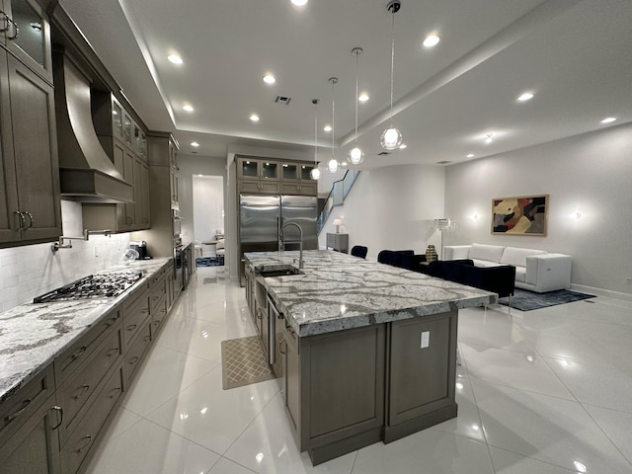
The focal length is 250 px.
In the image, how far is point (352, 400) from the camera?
1608 millimetres

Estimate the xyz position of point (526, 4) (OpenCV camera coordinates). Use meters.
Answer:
(1.79, -1.98, 2.15)

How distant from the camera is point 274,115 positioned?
444cm

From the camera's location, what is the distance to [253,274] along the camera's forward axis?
11.1 ft

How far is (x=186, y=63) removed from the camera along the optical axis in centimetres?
300

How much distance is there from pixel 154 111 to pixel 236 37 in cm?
198

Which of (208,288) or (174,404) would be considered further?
(208,288)

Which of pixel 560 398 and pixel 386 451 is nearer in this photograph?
pixel 386 451

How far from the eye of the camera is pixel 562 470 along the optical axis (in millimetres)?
1516

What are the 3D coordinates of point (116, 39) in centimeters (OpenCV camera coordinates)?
(-184, -181, 233)

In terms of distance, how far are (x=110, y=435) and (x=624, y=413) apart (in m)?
3.82

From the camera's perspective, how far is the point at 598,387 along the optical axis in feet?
7.38

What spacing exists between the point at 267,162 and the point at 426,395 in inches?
197

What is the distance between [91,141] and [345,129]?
13.7ft

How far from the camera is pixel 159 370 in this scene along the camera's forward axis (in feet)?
8.31

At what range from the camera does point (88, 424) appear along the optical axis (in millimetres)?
1496

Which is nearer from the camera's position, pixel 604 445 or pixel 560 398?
pixel 604 445

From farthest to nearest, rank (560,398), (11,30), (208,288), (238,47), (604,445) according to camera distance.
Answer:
(208,288) → (238,47) → (560,398) → (604,445) → (11,30)

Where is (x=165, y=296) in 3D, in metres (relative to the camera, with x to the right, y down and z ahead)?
(-2.14, 0.85, 3.60)

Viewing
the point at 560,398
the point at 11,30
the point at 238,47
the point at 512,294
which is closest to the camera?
the point at 11,30

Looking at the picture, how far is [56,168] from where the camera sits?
170 centimetres

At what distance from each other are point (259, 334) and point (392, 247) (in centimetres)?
590

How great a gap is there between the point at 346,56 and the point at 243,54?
116 cm
